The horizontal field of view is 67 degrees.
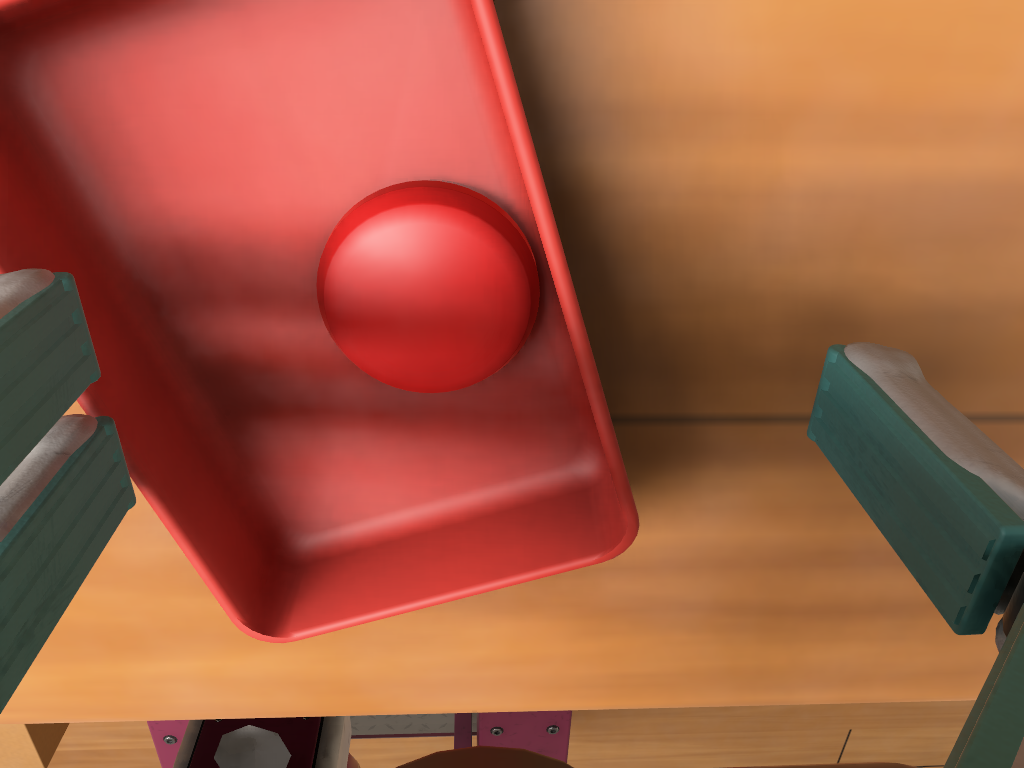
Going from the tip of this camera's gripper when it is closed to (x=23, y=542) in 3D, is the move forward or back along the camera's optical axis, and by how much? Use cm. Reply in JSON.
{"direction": "back", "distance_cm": 2.7}

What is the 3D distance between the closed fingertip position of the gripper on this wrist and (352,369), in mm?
44

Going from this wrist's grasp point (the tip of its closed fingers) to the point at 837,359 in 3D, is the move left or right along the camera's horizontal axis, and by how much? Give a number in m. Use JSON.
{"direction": "right", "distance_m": 0.061}

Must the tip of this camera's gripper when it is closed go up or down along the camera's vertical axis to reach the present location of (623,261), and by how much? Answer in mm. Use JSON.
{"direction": "up", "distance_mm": 27}

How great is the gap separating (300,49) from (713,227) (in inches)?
3.36

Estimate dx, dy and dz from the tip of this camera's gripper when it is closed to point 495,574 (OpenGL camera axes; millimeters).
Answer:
(3, -39, -33)

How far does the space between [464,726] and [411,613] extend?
94.0cm

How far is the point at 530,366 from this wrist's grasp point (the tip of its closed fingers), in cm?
3.8

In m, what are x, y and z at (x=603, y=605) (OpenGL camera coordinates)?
(0.025, -0.060, -0.211)

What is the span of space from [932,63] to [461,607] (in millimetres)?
164

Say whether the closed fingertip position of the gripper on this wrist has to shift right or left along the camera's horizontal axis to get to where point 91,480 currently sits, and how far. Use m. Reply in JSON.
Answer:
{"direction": "left", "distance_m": 0.060}

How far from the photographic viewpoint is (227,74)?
0.136 metres

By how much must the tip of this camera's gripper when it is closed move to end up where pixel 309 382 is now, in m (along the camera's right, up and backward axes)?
(-0.037, 0.002, -0.035)

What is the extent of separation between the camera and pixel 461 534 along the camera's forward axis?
18.0 centimetres

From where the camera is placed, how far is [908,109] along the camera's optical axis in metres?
0.148

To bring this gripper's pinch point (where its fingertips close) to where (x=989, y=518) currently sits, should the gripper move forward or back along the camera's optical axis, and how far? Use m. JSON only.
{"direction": "back", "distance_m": 0.040}

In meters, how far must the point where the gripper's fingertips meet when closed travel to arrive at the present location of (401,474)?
0.056

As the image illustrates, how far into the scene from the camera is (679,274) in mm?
162

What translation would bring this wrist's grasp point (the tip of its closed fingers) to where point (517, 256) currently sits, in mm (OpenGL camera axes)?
(8, 25, -13)

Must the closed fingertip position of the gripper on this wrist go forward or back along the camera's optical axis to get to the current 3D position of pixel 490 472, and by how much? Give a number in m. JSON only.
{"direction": "forward", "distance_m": 0.050}
